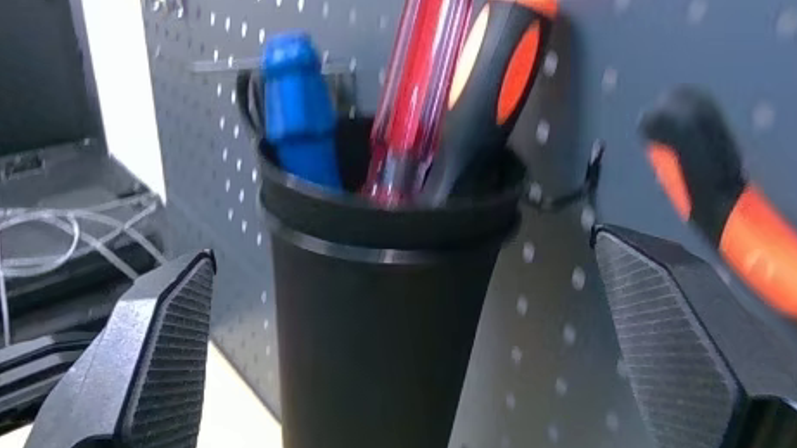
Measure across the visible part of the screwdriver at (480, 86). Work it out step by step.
Real size ≈ 2.4 cm
Edge pixels: (453, 76), (522, 103)
Size in pixels = √((522 - 453)² + (103 - 76)²) = 74 px
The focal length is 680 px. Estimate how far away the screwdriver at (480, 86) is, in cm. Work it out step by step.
Distance = focal length · real size / size in pixels = 680 · 2.4 / 74 = 22.1 cm
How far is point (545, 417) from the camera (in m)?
0.282
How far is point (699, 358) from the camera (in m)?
0.089
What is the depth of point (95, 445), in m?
0.081
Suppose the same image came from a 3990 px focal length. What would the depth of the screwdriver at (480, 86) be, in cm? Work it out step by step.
Distance = focal length · real size / size in pixels = 3990 · 2.4 / 74 = 129.4 cm
